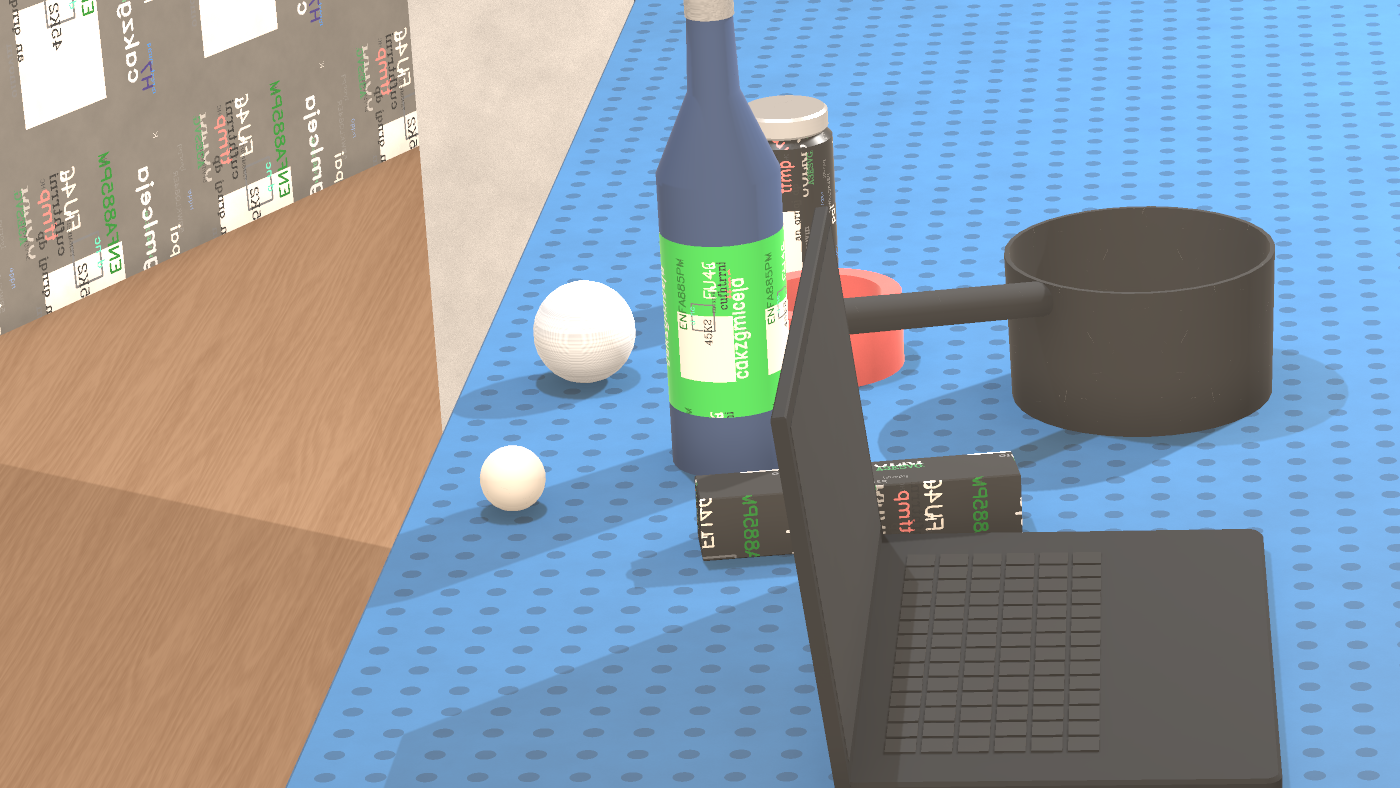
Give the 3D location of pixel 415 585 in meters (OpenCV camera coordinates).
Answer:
(-0.166, 0.112, 2.521)

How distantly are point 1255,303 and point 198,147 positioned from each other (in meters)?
3.530

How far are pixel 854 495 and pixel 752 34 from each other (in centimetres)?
122.8

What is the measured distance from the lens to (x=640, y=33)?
359.6cm

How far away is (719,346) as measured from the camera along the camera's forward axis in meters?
2.621

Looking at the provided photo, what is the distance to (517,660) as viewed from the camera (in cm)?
241.3

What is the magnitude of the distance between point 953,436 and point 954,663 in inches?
14.65

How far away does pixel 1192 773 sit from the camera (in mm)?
2205

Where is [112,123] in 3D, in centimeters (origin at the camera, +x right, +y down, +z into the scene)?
(-79.9, -36.8, 588.2)

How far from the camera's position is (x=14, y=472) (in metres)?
5.286

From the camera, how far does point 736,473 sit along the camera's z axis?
255.2 centimetres

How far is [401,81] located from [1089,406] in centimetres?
381.2

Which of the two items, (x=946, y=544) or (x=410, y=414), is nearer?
(x=946, y=544)

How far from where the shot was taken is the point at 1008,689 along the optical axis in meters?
2.311

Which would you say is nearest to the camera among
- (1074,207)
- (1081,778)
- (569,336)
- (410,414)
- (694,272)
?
(1081,778)

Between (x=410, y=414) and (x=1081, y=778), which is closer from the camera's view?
(x=1081, y=778)

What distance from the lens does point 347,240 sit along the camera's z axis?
19.880 feet
